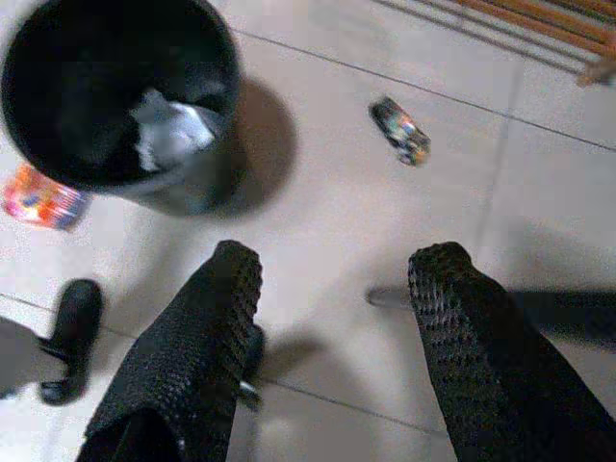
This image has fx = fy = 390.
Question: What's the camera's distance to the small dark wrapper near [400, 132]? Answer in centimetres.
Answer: 65.1 centimetres.

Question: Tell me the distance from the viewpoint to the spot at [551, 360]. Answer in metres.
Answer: 0.062 metres.

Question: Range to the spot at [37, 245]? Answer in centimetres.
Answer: 61.4 centimetres.

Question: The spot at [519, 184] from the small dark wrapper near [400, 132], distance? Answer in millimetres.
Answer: 219 millimetres.

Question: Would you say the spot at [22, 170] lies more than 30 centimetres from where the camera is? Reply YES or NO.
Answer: YES.

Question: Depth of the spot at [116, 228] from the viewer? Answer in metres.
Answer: 0.621 metres.

